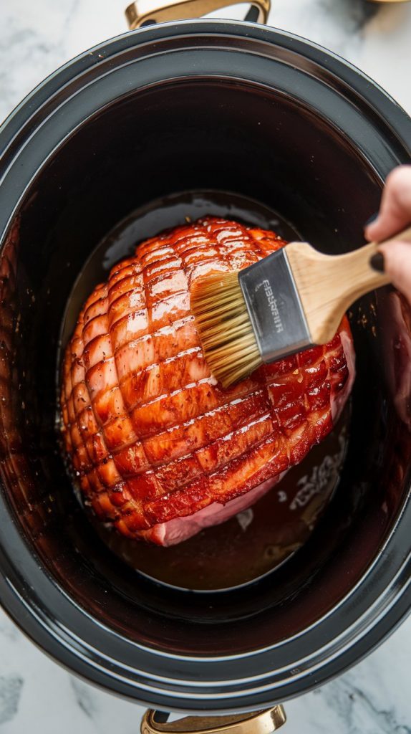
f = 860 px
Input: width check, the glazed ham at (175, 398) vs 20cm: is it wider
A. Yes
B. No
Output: B.
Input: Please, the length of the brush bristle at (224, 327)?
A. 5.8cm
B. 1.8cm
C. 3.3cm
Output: A.
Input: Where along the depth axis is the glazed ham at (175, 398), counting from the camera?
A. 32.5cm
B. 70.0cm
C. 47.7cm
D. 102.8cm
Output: C.
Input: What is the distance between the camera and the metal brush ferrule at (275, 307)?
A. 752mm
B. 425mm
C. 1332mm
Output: B.
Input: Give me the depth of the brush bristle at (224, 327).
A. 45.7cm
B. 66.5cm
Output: A.
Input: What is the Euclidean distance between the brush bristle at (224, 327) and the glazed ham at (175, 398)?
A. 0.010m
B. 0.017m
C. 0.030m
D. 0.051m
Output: D.
